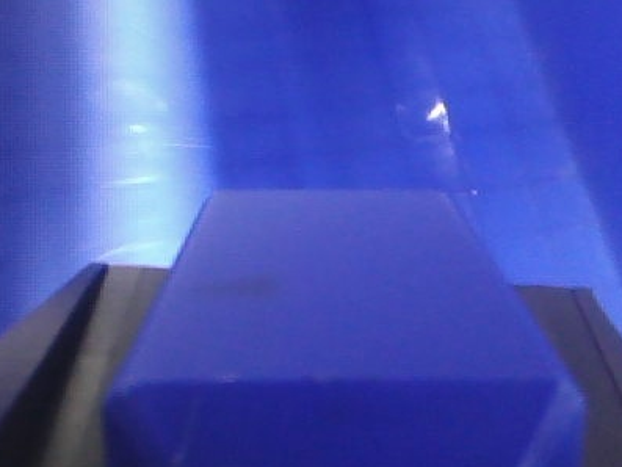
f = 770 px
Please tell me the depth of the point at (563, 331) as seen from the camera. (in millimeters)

100 mm from the camera.

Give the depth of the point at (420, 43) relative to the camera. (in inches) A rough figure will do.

Somewhere near 17 in.

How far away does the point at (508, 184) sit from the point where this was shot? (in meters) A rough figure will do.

Looks like 0.40 m.

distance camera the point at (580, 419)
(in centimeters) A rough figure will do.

Somewhere near 7 cm.

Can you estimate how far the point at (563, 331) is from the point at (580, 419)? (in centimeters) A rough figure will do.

Roughly 3 cm in a straight line.

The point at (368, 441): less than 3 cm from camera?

no

